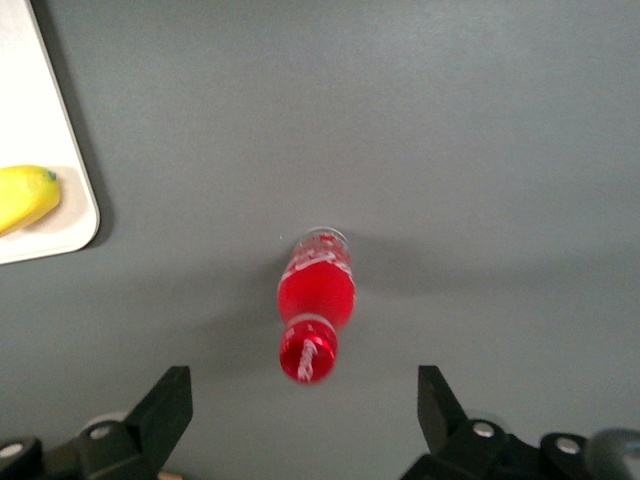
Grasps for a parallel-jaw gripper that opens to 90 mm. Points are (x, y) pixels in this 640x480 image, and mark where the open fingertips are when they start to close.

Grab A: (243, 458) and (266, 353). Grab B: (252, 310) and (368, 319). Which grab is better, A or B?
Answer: B

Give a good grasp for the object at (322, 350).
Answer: [[262, 322], [356, 330]]

